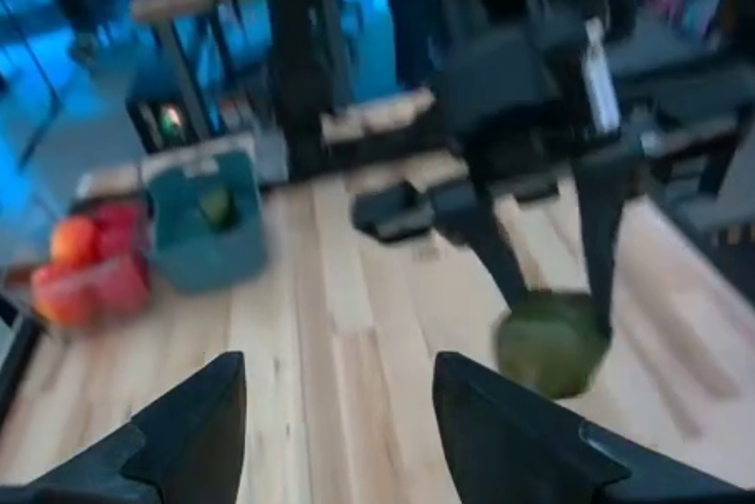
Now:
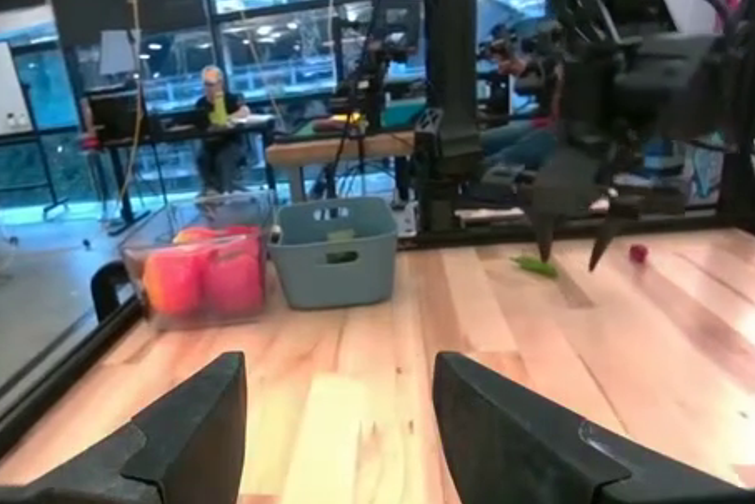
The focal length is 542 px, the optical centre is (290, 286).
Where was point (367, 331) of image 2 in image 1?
[250, 316]
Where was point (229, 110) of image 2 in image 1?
out of view
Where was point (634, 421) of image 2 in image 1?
hidden
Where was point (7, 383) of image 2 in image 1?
out of view
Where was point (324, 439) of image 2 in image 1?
hidden
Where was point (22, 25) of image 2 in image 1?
out of view
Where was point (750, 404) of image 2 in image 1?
hidden
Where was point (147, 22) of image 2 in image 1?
out of view
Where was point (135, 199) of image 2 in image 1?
out of view
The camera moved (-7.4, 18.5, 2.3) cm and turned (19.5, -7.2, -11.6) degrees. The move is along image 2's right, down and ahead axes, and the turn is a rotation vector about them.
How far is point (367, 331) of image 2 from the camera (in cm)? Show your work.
Same point in image 1: (250, 316)
Lens distortion: small
Corrected for the turn = (250, 316) rotated by (-19.5, 7.2, 11.6) degrees = (293, 508)
Disparity in y = 508 - 331 = 177 px
Pixels from centre = 508 - 286 = 222 px
Depth = (focal length * move down - pixels from centre * move ahead) / disparity = (542 * 18.5 - 222 * 2.3) / 177 = (10027 - 510.6) / 177 = 9516.4 / 177 = 53.8 cm
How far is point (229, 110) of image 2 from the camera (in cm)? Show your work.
Same point in image 1: out of view, so can't triangulate
Estimated depth ≈ 422.1 cm
